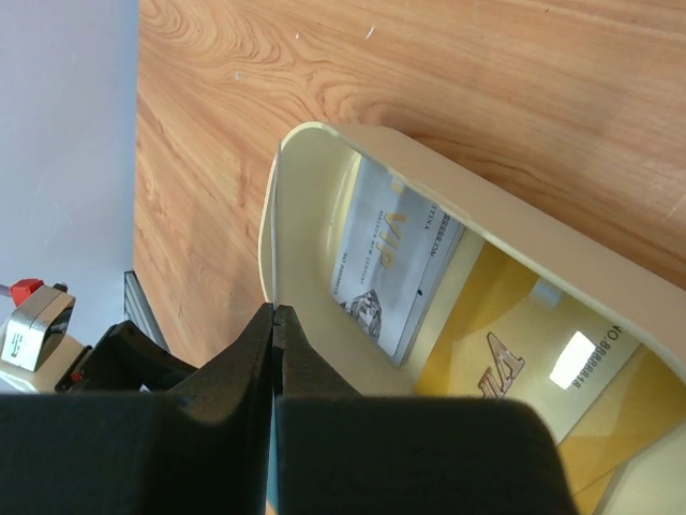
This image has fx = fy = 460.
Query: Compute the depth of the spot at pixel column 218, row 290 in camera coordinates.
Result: approximately 40.3 cm
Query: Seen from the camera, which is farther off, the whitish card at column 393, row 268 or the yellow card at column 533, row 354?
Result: the whitish card
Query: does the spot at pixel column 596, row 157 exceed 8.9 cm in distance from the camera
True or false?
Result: true
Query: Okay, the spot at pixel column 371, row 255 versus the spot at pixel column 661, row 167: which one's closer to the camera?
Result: the spot at pixel column 661, row 167
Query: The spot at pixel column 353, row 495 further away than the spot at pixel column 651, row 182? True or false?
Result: false
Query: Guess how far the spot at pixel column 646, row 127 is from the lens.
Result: approximately 13.2 cm
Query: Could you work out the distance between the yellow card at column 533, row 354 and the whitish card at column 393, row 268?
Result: approximately 6.8 cm
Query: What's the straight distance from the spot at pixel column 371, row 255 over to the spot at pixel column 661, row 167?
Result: approximately 11.3 cm
